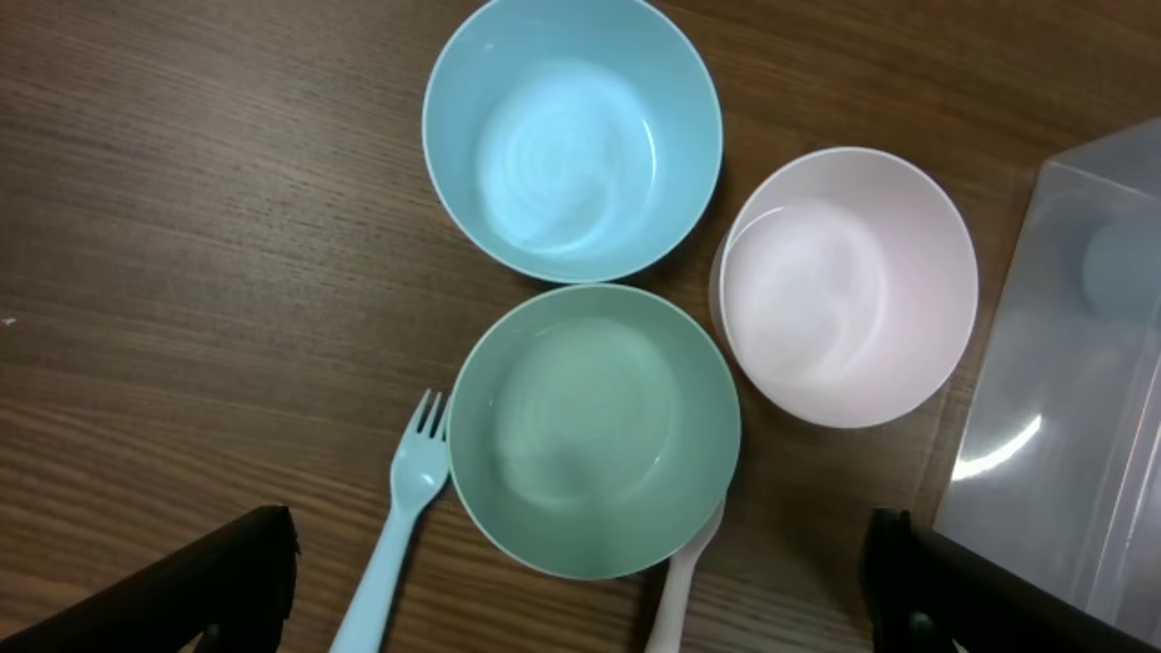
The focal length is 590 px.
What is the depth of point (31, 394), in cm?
25.0
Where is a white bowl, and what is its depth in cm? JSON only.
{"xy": [844, 287], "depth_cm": 29.5}
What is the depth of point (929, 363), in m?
0.26
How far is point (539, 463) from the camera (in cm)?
27.8
